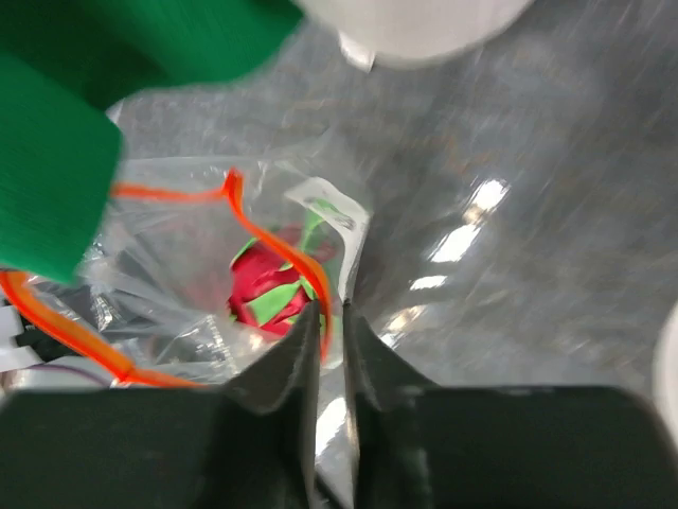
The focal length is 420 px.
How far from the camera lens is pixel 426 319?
0.325m

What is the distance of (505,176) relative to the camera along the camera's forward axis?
0.288m

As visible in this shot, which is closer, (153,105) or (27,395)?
(27,395)

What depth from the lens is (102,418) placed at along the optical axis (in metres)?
0.033

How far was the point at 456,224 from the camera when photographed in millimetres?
310

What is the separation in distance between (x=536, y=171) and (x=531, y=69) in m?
0.069

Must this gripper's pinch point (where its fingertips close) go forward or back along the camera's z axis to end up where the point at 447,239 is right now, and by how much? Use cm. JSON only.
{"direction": "forward", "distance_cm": 16.5}

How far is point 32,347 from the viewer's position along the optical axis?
0.410m

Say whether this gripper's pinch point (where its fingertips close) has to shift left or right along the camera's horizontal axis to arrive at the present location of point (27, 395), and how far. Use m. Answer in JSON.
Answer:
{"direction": "left", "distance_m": 0.024}

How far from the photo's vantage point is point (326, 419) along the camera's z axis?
1.266 feet

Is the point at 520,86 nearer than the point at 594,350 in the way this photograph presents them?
No

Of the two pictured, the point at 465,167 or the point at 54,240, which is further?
the point at 465,167

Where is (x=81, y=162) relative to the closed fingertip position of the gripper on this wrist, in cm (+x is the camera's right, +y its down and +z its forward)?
(-5.0, -4.0, -6.6)

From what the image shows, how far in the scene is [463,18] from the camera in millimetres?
270

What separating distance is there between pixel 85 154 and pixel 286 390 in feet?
0.206

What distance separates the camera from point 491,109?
292 millimetres

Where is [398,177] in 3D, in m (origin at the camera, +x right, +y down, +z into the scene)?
(0.050, -0.063, 0.336)

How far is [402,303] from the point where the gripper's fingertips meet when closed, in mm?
197

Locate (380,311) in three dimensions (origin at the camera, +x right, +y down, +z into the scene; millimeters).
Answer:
(37, 47, 349)

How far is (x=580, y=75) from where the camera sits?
0.852 feet

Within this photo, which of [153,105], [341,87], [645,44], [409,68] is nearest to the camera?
[645,44]

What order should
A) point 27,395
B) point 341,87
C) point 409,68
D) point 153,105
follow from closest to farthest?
point 27,395 → point 409,68 → point 341,87 → point 153,105

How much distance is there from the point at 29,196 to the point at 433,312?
284mm

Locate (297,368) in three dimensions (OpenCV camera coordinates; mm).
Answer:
(-9, 24, 90)

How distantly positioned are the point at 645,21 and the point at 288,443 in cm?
30.5

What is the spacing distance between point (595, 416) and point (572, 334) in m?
0.271

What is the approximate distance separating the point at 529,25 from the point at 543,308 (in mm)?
190
